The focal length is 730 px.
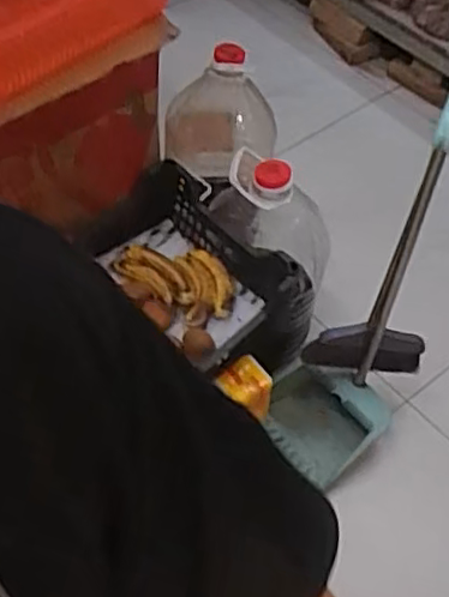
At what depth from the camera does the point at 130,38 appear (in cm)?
103.3

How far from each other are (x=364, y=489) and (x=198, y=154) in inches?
35.70

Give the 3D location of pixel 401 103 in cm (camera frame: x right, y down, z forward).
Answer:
(54.2, -59.4, 231.5)

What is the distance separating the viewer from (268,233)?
4.956ft

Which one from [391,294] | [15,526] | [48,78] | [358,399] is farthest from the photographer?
[358,399]

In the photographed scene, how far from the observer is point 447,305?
6.089ft

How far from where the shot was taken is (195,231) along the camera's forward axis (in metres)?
1.399

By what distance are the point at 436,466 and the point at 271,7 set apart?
5.242ft

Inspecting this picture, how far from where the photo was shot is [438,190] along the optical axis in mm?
2000

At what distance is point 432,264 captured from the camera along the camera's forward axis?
1.915 metres

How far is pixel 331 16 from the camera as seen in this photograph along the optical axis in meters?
2.358

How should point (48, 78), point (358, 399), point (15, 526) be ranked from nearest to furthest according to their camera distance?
point (15, 526) → point (48, 78) → point (358, 399)

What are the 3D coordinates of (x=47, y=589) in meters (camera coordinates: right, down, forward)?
(-0.056, 0.093, 0.224)

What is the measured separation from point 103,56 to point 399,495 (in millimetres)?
1075

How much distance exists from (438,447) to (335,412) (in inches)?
9.74

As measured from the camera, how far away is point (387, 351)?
4.995ft

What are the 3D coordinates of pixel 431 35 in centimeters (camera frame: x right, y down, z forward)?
(60.3, -76.4, 222.2)

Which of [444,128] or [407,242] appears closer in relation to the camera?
[444,128]

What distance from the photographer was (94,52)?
101.5 cm

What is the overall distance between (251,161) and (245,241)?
0.491 feet

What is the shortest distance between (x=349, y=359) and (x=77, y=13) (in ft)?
2.859

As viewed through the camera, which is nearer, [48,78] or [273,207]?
[48,78]

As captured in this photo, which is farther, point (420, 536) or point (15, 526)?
point (420, 536)
